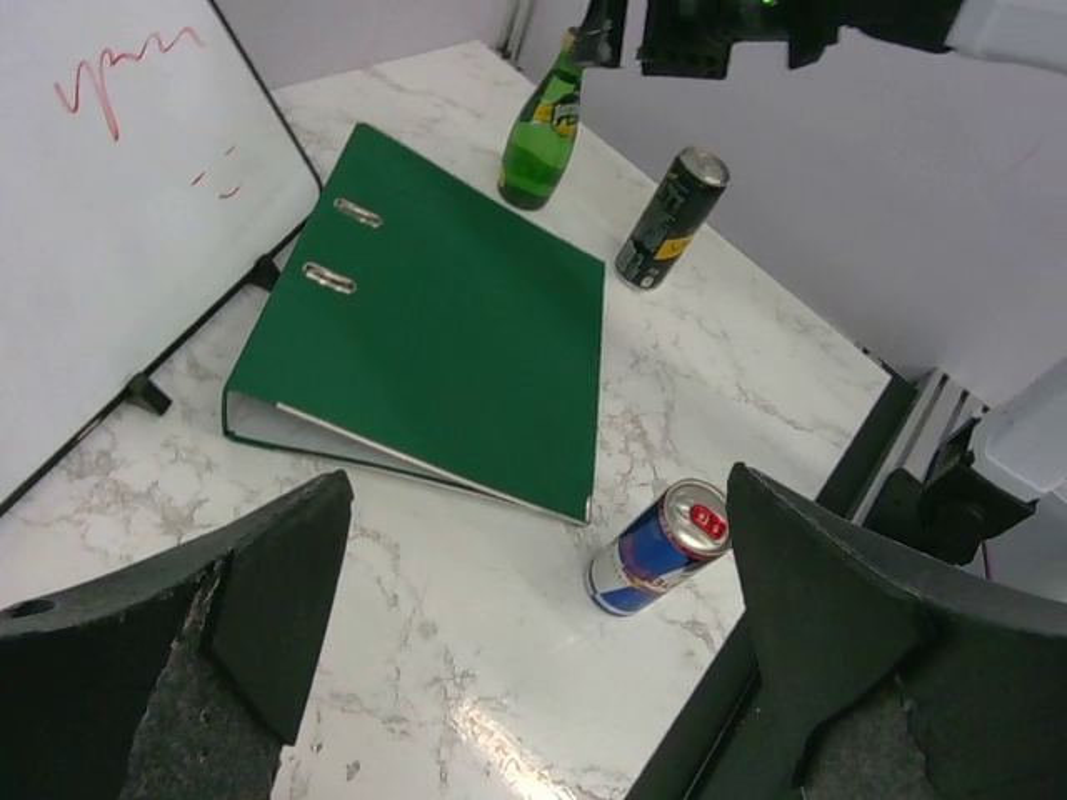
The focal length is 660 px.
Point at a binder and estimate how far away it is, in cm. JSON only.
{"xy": [424, 345], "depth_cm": 51.4}
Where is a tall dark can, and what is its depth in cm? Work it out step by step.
Location: (694, 182)
Opposite edges: (630, 284), (712, 154)
Apparent span = √((712 - 630)² + (284 - 154)²) = 154 px
True span ≈ 15.0 cm
Depth = focal length · true span / apparent span = 660 · 15.0 / 154 = 64.3 cm
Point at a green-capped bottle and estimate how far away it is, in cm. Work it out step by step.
Location: (539, 149)
Opposite edges: (523, 107), (575, 133)
Apparent span = √((575 - 523)² + (133 - 107)²) = 58 px
True span ≈ 5.7 cm
Depth = focal length · true span / apparent span = 660 · 5.7 / 58 = 64.9 cm
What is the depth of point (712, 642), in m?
0.51
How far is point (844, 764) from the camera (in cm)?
9.2
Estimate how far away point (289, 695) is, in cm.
11.3
